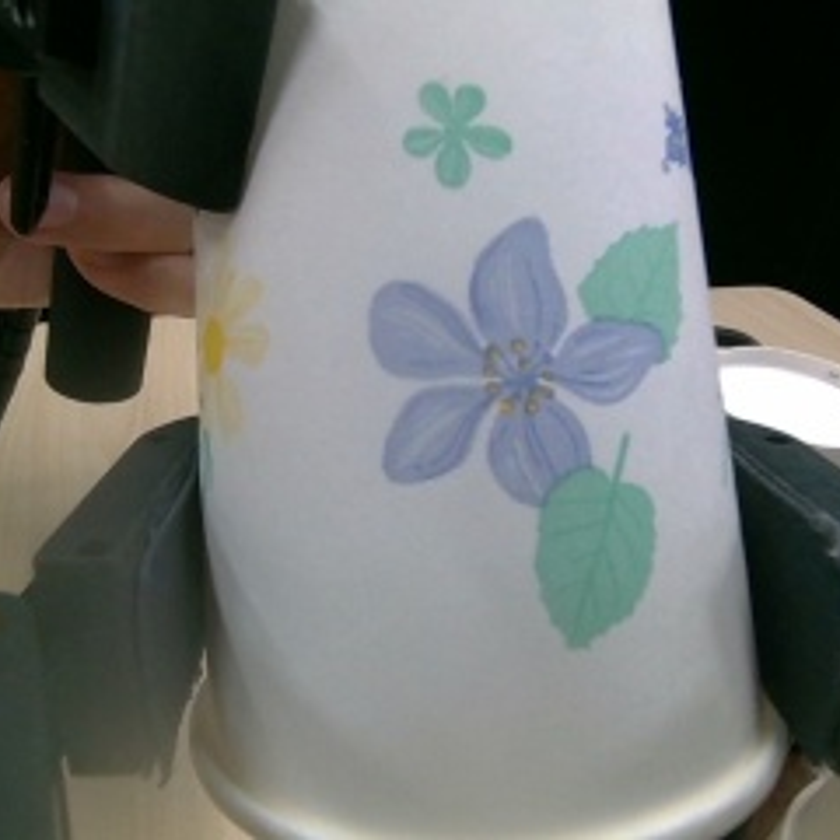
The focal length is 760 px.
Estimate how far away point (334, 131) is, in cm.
6.3
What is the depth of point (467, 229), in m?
0.06
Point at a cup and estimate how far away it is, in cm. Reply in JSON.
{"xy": [481, 680], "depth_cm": 6.6}
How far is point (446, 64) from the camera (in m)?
0.06
